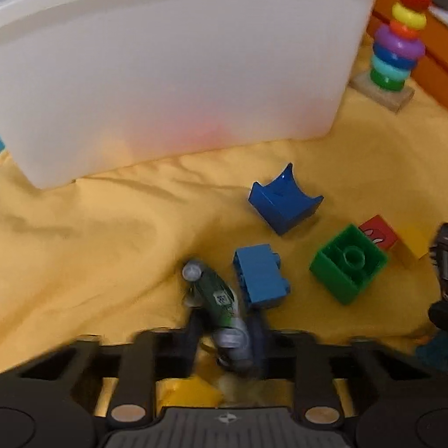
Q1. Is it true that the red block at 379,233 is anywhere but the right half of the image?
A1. no

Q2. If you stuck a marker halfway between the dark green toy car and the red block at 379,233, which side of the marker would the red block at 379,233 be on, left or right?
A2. right

